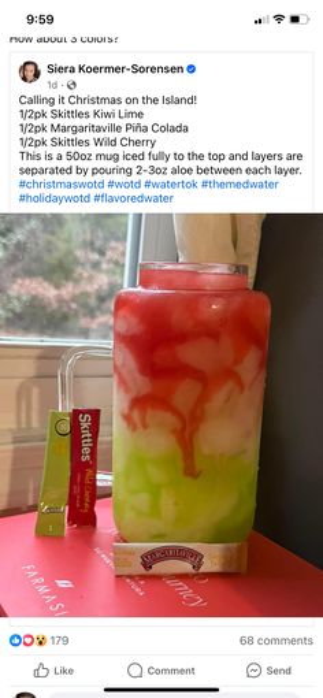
Looking at this photo, what's the depth of the red skittles packet at (84,467) (cm)? A rough figure will do.
=> 91 centimeters
Need the bigger of the large glass jar and the red skittles packet at (84,467).
=> the large glass jar
Set the gripper width for the large glass jar: how wide is it (cm)? A rough figure will do.
=> 12 centimeters
Give me the width of the green skittles packet at (55,476), please. (Unit: cm) A rough figure will do.
=> 2 centimeters
What's the minimum gripper opening that fits around the red skittles packet at (84,467) (cm)? A rough figure will do.
=> 2 centimeters
Quick one: depth of the green skittles packet at (55,476) (cm)? A rough figure will do.
=> 90 centimeters
What is the direct line distance between the red skittles packet at (84,467) and the large glass jar at (188,404) (cm)? A rough figure will do.
=> 15 centimeters
